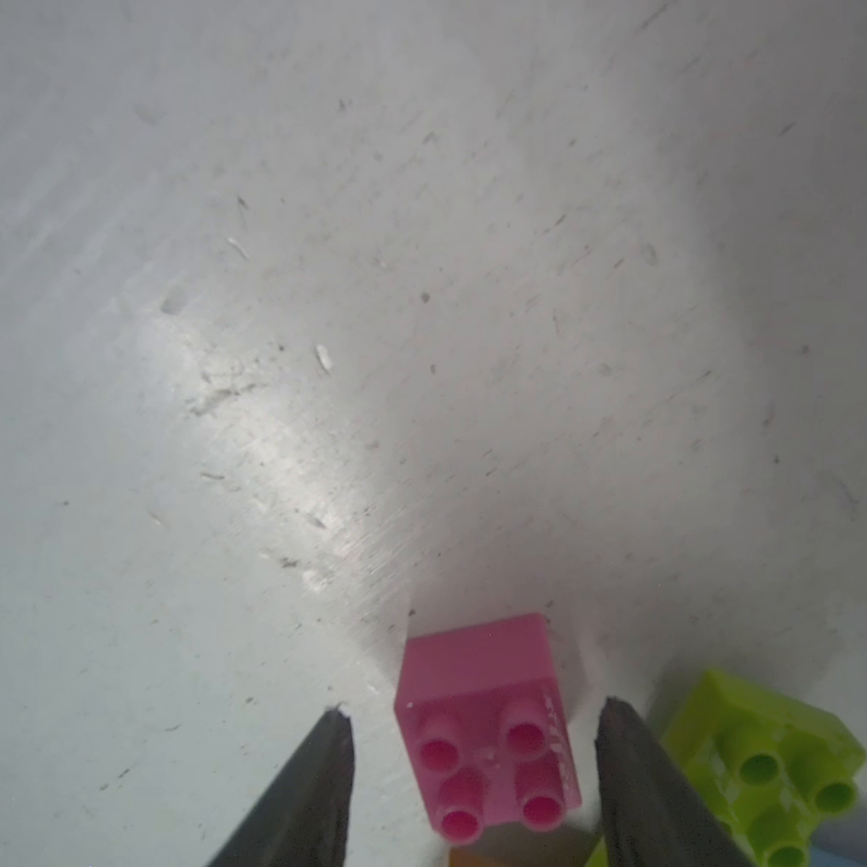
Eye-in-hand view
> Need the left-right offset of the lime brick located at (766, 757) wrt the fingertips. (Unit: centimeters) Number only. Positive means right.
6.2
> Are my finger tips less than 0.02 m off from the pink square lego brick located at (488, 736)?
Yes.
